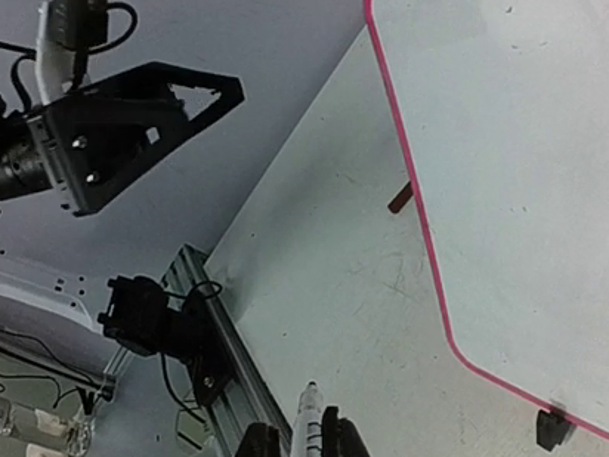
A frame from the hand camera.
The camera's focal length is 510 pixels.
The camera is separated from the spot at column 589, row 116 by 18.6 centimeters.
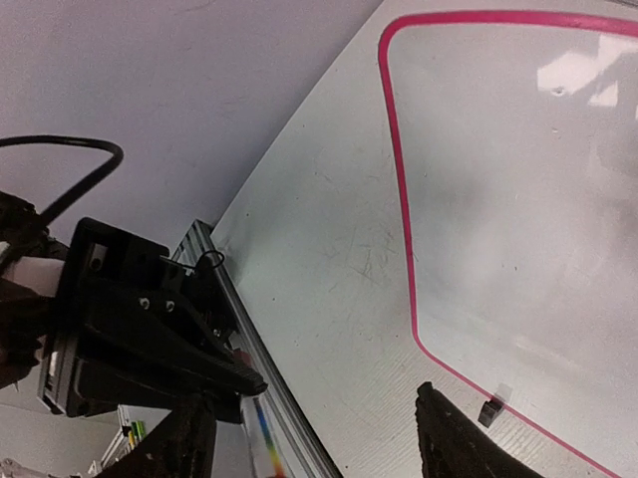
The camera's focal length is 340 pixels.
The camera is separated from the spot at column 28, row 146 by 45.7 centimeters.
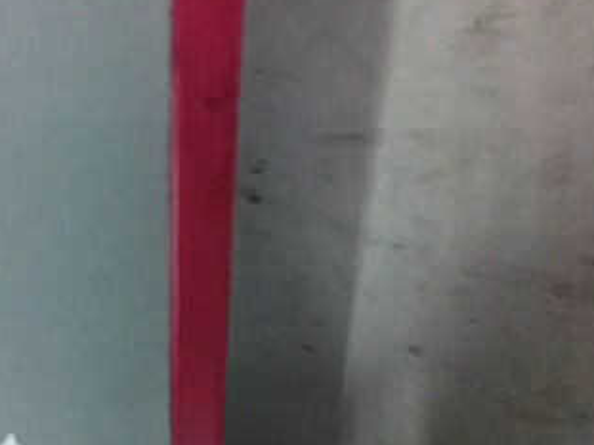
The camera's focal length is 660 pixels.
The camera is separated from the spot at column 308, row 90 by 8.3 centimeters.
